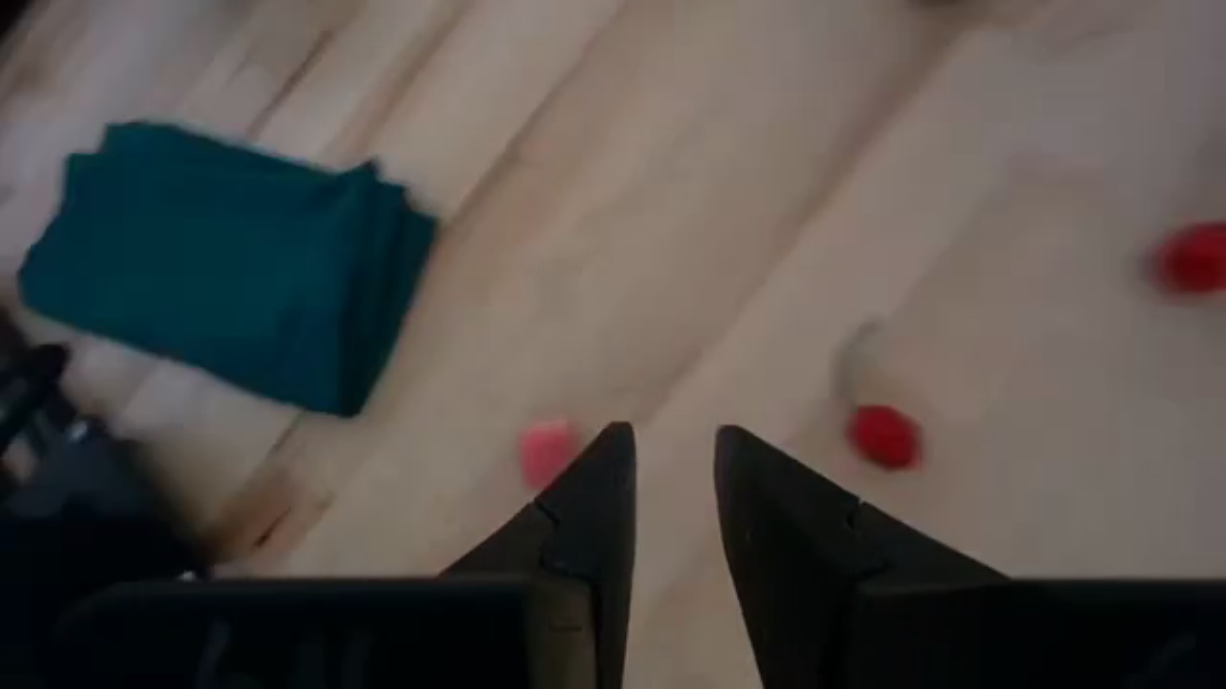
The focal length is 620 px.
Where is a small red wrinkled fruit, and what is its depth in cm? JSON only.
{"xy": [884, 431], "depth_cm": 21.6}
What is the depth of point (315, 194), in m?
0.306
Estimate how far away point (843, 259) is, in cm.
25.0
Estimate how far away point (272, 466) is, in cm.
30.1
